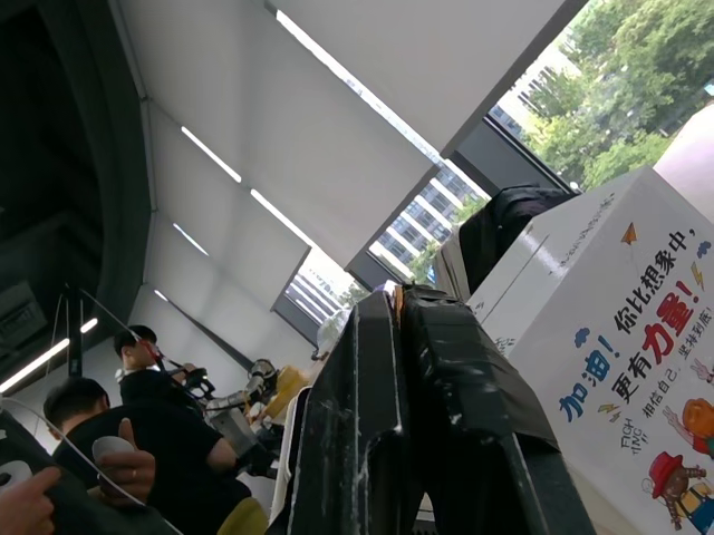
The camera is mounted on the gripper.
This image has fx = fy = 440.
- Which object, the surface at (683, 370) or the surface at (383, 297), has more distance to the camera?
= surface at (683, 370)
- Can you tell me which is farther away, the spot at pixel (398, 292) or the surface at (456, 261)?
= surface at (456, 261)
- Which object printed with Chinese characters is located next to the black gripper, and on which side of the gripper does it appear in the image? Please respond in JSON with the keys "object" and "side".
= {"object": "white box", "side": "right"}
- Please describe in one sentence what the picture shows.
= The picture shows a tilted view of an indoor room with black gripper jaws in the foreground, a white box with colourful Chinese lettering and cartoon figures on the right, dark-haired people in dark clothing near robotic equipment on the left, and windows with pale blinds behind.
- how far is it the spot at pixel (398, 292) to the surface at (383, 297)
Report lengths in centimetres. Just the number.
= 0.4
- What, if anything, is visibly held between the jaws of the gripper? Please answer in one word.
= Nothing
